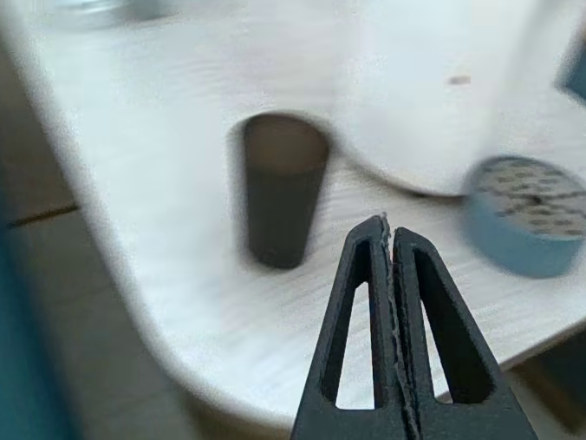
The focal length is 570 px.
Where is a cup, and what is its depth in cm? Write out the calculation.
Location: (283, 142)
Edges: (255, 258), (292, 115)
Size in pixels = √((292 - 255)² + (258 - 115)²) = 148 px
Physical size ≈ 12.2 cm
Distance = focal length · physical size / size in pixels = 570 · 12.2 / 148 = 47.0 cm
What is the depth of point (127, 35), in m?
0.77
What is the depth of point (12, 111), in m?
1.32
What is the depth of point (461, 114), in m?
0.51
